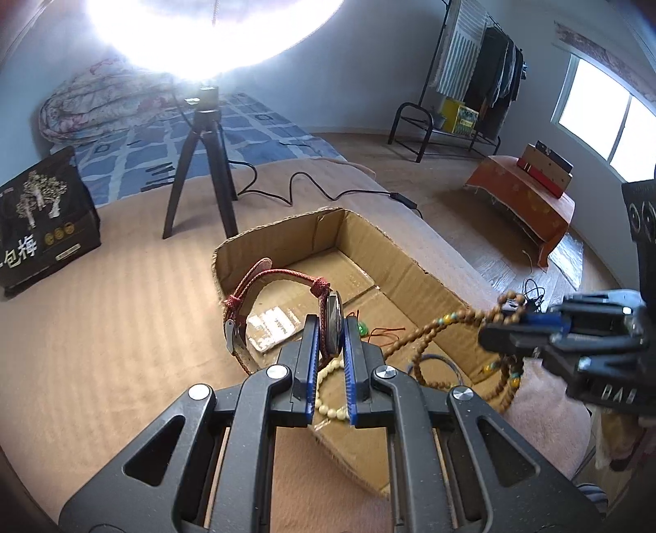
**What is the distance between the camera and pixel (131, 345)? Reply in plain English.**
In this image, the depth of pixel (131, 345) is roughly 183 mm.

**The tripod at (217, 162) — depth? Reply in plain English.**
In camera coordinates, the tripod at (217, 162) has a depth of 243 mm.

**Quick one: depth of pixel (209, 135)? Reply in plain English.**
The range from the camera to pixel (209, 135) is 226 mm.

**Using depth, how far is pixel (433, 369) from the tripod at (217, 162)? Reply in plain English.**
The tripod at (217, 162) lies at a distance from pixel (433, 369) of about 314 mm.

